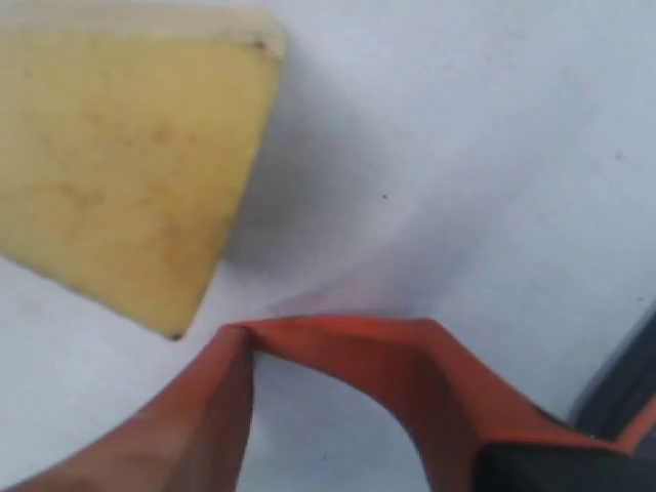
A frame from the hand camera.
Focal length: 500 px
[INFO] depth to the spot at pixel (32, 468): 12.1 cm.
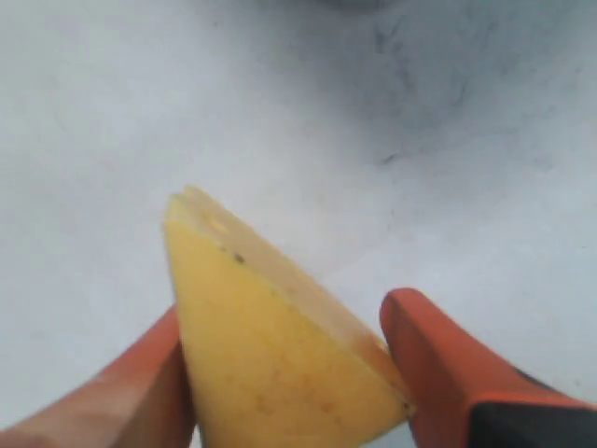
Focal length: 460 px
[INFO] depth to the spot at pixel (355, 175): 16.3 cm.
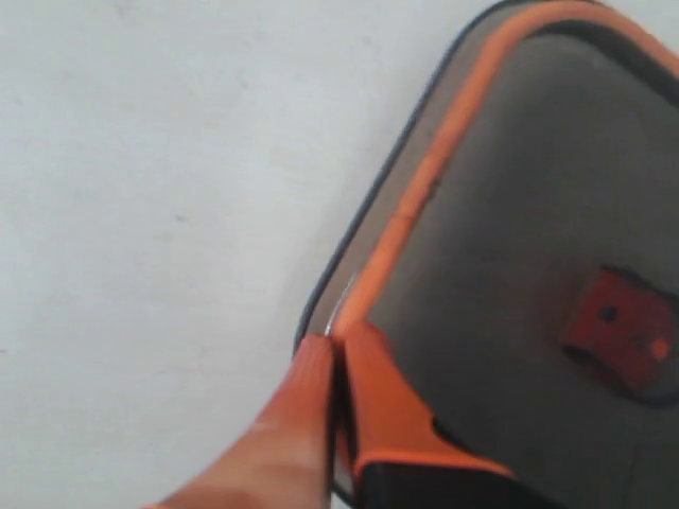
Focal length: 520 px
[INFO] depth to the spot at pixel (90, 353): 14.8 cm.
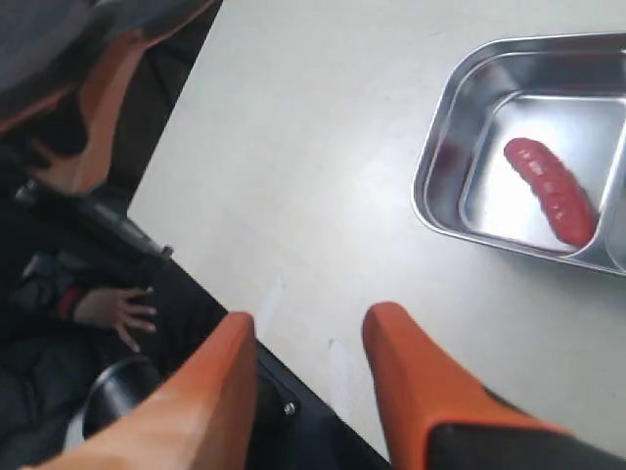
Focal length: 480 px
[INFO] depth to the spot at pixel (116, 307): 89.2 cm.
